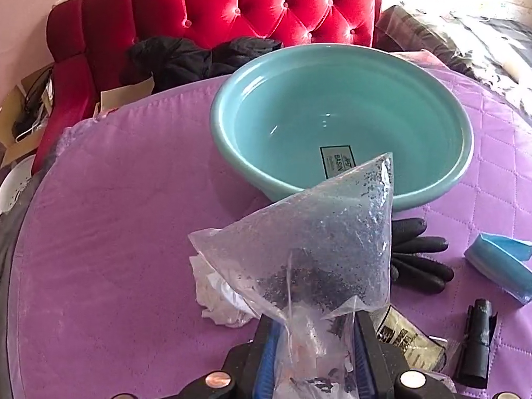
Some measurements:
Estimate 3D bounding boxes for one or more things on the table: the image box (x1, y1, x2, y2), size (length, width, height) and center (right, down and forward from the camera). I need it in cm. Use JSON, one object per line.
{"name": "black cylindrical flashlight", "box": [454, 298, 497, 389], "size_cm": [7.9, 3.3, 4.0], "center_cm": [18.8, 13.3, 22.7]}

